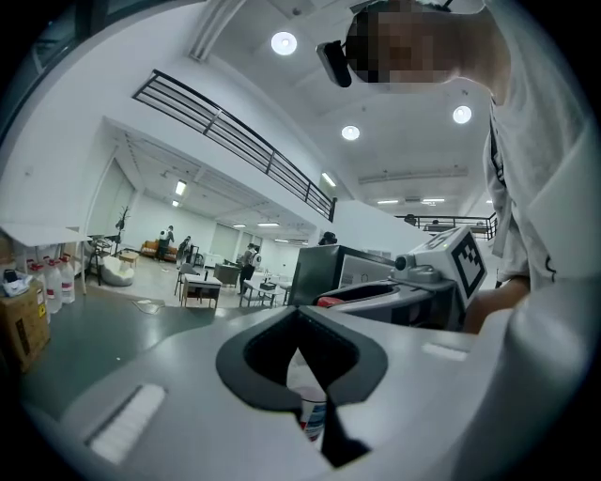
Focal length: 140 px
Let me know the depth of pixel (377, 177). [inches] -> 230.8 in.
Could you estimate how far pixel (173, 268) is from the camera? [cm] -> 459.2 cm.
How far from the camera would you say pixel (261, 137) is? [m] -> 2.832 m.
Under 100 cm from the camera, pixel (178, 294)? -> No.
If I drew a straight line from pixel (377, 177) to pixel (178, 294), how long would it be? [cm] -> 854.9 cm.
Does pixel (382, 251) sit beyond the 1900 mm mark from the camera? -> Yes.
